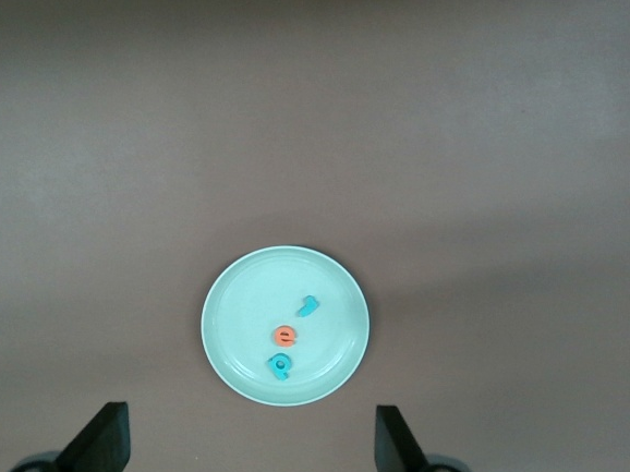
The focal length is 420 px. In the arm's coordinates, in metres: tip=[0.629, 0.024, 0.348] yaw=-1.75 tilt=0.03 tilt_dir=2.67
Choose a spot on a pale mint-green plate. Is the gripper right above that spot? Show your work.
Pale mint-green plate: pixel (257, 297)
Spot straight below the gripper: (274, 270)
Gap right in the image ≈ -0.021 m
Gap up in the image ≈ -0.033 m
Image right, in the arm's axes = (cos(yaw), sin(yaw)) = (cos(-1.75), sin(-1.75)) = (-0.178, -0.984)
Image up, in the arm's axes = (-sin(yaw), cos(yaw)) = (0.984, -0.178)
Move = gap right · image right + gap up · image up = -0.021 · (-0.178, -0.984) + (-0.033) · (0.984, -0.178) = (-0.029, 0.027) m
Target = tip + move = (0.629, 0.024) + (-0.029, 0.027) = (0.600, 0.051) m
Distance to move = √((-0.029)² + 0.027²) = 0.040 m
Lined up (within 0.02 m)? 0.040 ≥ 0.02, so no
